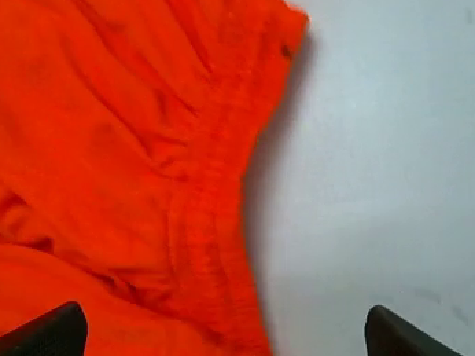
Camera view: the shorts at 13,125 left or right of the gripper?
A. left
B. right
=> A. left
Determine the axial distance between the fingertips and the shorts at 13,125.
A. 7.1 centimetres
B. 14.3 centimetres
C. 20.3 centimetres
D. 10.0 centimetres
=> C. 20.3 centimetres
